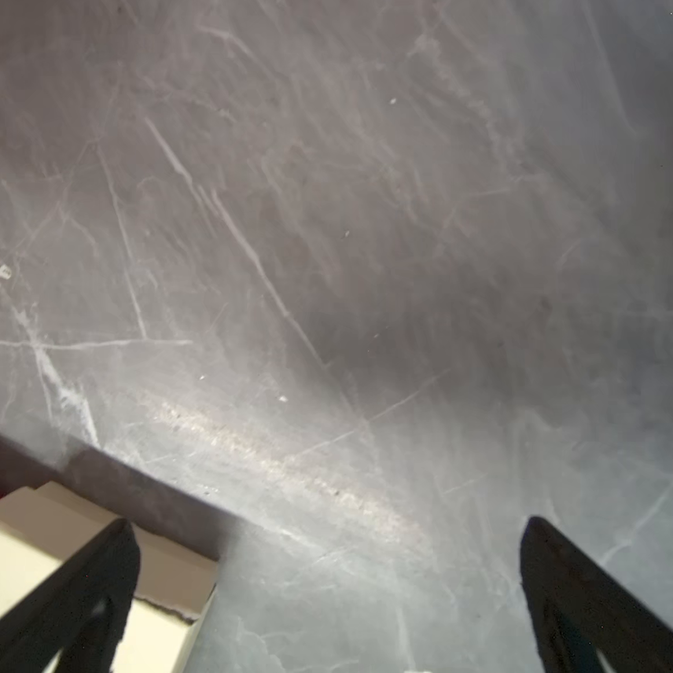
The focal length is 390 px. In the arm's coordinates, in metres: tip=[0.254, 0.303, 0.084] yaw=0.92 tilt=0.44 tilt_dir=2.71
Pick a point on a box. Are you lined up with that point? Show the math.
Box: pixel (36, 526)
Where the gripper would land: (346, 440)
Offset right in the image ≈ -0.115 m
Offset up in the image ≈ -0.026 m
Image right, in the arm's axes = (cos(yaw), sin(yaw)) = (cos(0.92), sin(0.92)) = (0.606, 0.796)
Image up, in the arm's axes = (-sin(yaw), cos(yaw)) = (-0.796, 0.606)
Move = offset right × image right + offset up × image up = -0.115 × (0.606, 0.796) + (-0.026) × (-0.796, 0.606) = (-0.049, -0.107) m
Goal = tip + move = (0.254, 0.303) + (-0.049, -0.107) = (0.205, 0.196) m
Length of the move = √((-0.049)² + (-0.107)²) = 0.118 m
Lined up (within 0.02 m)? 0.118 ≥ 0.02, so no
